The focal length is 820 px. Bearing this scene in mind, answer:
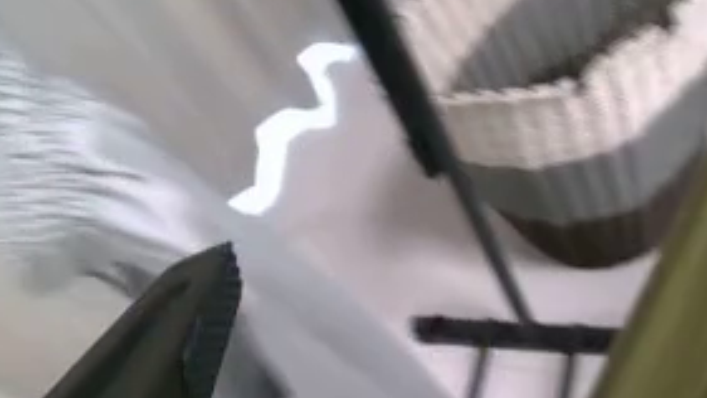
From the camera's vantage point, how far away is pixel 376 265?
1.489m

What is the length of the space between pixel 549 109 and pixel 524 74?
38.7 centimetres

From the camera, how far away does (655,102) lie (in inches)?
40.29

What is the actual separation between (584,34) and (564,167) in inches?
14.28

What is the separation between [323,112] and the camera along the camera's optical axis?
1.817 m

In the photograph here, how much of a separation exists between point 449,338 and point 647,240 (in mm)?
355

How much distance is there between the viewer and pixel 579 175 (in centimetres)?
107.5

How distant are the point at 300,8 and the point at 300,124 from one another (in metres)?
0.237

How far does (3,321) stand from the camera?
1253mm

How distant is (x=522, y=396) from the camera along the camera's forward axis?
121.7cm

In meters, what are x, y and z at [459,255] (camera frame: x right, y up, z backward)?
(0.189, -0.100, -1.429)

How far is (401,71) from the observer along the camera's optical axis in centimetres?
83.3

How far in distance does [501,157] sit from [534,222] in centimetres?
18.9

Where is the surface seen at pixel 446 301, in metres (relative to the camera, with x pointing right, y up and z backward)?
(0.161, -0.173, -1.375)

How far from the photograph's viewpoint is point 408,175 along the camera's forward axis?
62.98 inches

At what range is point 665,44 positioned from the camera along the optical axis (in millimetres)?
962

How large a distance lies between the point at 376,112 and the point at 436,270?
0.459 meters

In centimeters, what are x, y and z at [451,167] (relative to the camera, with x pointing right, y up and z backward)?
(11.6, 3.5, -94.9)
